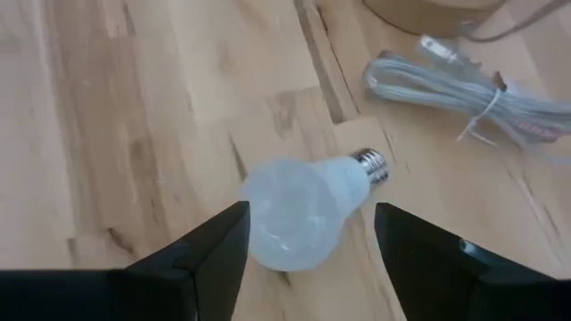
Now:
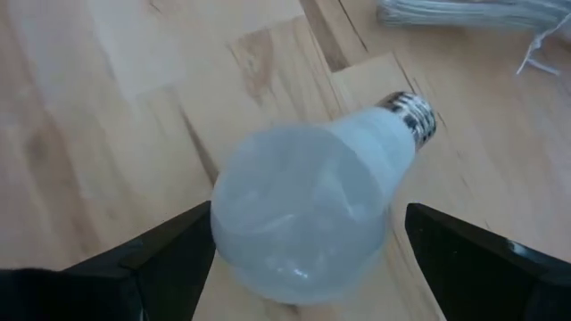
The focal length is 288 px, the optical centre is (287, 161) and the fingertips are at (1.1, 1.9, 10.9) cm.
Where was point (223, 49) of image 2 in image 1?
[263, 101]
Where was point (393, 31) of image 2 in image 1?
[378, 102]
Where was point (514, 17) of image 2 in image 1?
[455, 104]
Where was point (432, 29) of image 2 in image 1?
[405, 103]
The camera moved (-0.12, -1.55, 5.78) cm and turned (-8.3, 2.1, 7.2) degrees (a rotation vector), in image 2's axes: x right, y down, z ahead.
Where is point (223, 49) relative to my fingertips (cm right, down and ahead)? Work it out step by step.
Same point in image 1: (263, 101)
Lens distortion: small
With the camera's turn undone = (263, 101) rotated by (8.3, -2.1, -7.2) degrees = (241, 60)
Shift in x = 241 − 223 = 18 px
Pixels from centre = 241 − 287 = -46 px
Depth = (focal length × move right − pixels from centre × move ahead) ÷ shift = (288 × (-0.12) − (-46) × 5.78) ÷ 18 = (-34.56 − (-265.88)) ÷ 18 = 231.32 ÷ 18 = 12.9 cm
Right of the camera = (x − centre x) × depth ÷ focal length = (223 − 287) × 12.9 ÷ 288 = -2.9 cm
Down from the camera = (y − centre y) × depth ÷ focal length = (49 − 161) × 12.9 ÷ 288 = -5.0 cm
Offset = (right, down, depth) − fingertips = (-2.9, -5.0, 12.9) − (1.1, 1.9, 10.9) = (-4.0, -6.9, 2.0) cm
Between the fingers? no
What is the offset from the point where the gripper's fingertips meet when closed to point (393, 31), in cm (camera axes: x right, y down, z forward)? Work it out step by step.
Same point in image 1: (378, 102)
Lens distortion: small
With the camera's turn undone = (378, 102) rotated by (8.3, -2.1, -7.2) degrees = (359, 47)
Shift in x = 359 − 393 = -34 px
Pixels from centre = 359 − 287 = 72 px
Depth = (focal length × move right − pixels from centre × move ahead) ÷ shift = (288 × (-0.12) − 72 × 5.78) ÷ (-34) = (-34.56 − 416.16) ÷ (-34) = -450.72 ÷ (-34) = 13.3 cm
Right of the camera = (x − centre x) × depth ÷ focal length = (393 − 287) × 13.3 ÷ 288 = 4.9 cm
Down from the camera = (y − centre y) × depth ÷ focal length = (31 − 161) × 13.3 ÷ 288 = -6.0 cm
Offset = (right, down, depth) − fingertips = (4.9, -6.0, 13.3) − (1.1, 1.9, 10.9) = (3.8, -7.9, 2.4) cm
Between the fingers? no
